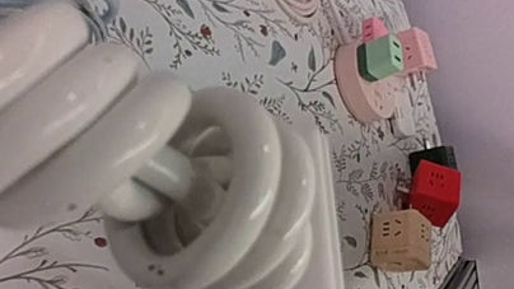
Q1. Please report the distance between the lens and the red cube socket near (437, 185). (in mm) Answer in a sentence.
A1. The z-distance from the camera to the red cube socket near (437, 185) is 513mm.

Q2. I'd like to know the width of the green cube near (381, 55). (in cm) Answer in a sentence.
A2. The true width of the green cube near (381, 55) is 5.2cm.

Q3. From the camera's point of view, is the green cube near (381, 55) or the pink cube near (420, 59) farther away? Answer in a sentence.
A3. As for the pink cube near (420, 59) and the green cube near (381, 55), the farther away is the pink cube.

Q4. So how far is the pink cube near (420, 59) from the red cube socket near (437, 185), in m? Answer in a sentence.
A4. The 3D distance between the pink cube near (420, 59) and the red cube socket near (437, 185) comes to 0.185m.

